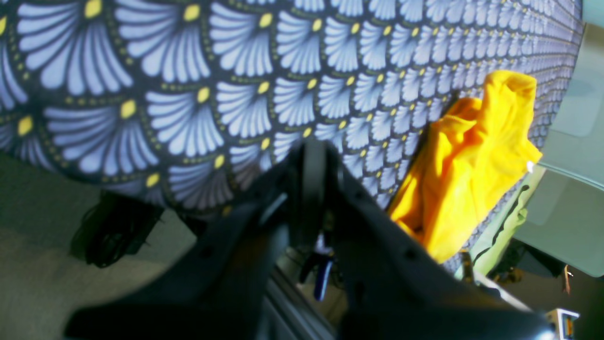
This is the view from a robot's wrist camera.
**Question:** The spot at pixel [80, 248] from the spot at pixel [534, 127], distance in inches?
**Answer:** 49.2in

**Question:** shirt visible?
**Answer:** Yes

